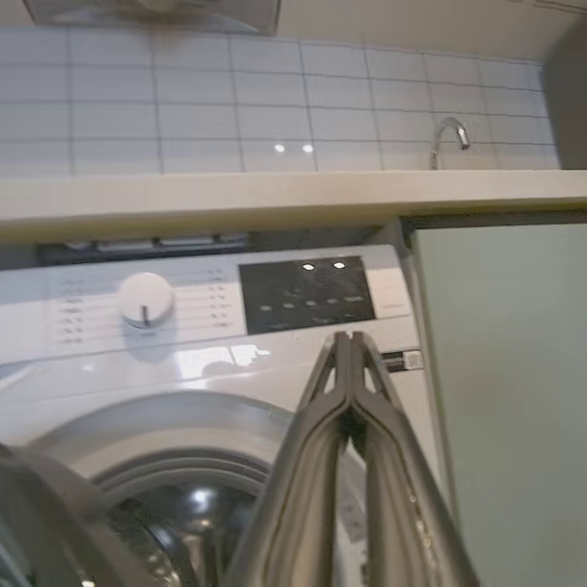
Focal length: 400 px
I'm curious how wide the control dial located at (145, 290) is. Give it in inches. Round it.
2 inches
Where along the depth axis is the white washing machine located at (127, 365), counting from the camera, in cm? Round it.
39 centimetres
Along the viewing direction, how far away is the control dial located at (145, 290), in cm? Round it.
39 centimetres
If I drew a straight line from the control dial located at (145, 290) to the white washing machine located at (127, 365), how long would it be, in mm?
75 millimetres
